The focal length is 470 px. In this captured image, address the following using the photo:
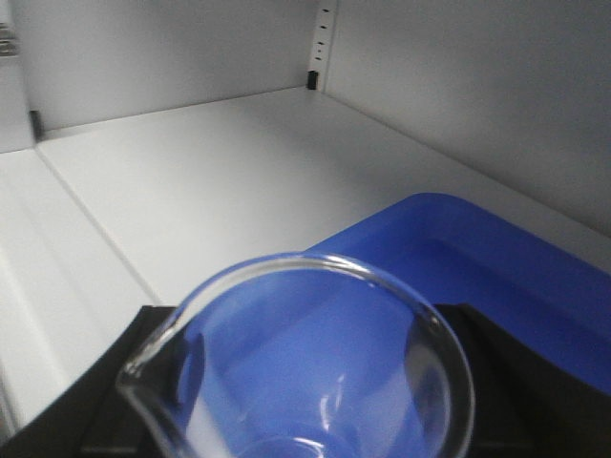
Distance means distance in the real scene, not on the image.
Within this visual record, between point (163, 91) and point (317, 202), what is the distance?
230mm

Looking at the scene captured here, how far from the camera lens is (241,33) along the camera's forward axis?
0.549 meters

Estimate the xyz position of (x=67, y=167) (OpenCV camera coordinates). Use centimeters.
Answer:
(-20.6, -4.0, 41.5)

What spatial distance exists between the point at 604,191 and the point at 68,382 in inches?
18.14

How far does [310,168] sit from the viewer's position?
47.1 centimetres

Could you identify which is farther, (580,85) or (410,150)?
(410,150)

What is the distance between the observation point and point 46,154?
1.398 feet

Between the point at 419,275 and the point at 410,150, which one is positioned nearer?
the point at 419,275

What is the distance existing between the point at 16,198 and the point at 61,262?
0.091 metres

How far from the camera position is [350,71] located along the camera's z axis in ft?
2.016

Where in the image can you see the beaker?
(316,363)

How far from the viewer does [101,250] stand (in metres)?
0.334

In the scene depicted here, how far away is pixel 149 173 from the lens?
0.425 m

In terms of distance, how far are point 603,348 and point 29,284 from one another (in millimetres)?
379

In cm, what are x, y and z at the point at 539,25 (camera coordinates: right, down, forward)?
(21.7, -17.3, 43.8)

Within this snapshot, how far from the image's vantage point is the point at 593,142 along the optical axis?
1.437 ft

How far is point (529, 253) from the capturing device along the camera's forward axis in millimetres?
360

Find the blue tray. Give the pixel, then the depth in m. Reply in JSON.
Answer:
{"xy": [516, 277], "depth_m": 0.367}

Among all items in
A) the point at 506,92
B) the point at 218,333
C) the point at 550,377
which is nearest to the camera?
the point at 550,377
